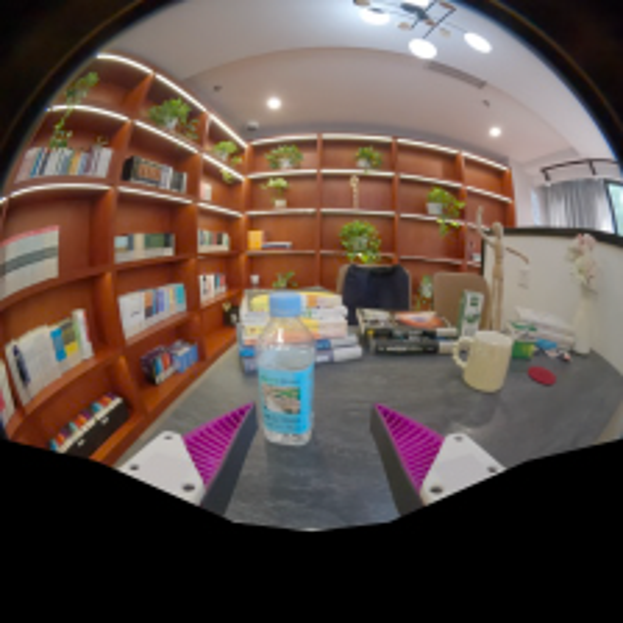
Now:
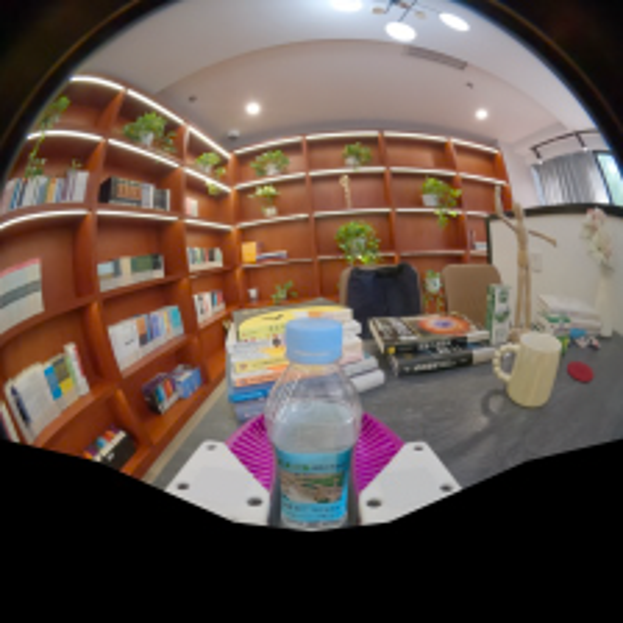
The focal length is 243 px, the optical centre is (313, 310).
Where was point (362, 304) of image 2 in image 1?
[356, 298]
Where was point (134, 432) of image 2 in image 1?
[130, 399]
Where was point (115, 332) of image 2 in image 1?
[124, 302]
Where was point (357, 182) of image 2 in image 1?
[366, 184]
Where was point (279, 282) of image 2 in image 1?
[281, 271]
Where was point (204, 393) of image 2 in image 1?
[200, 368]
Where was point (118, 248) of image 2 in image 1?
[134, 224]
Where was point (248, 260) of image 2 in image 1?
[254, 247]
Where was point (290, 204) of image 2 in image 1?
[299, 198]
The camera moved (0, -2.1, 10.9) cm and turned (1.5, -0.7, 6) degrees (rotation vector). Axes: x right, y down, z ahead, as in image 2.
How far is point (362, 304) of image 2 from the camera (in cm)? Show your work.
In image 1: (356, 298)
Lens distortion: small
Corrected for the turn = (356, 298) rotated by (-1.5, 0.7, -6) degrees = (358, 300)
Disparity in x = 358 - 362 = -4 px, too small to triangulate
Depth ≈ 102.6 cm
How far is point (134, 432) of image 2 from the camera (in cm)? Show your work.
In image 1: (130, 399)
Lens distortion: too large to triangulate
Depth ≈ 93.5 cm
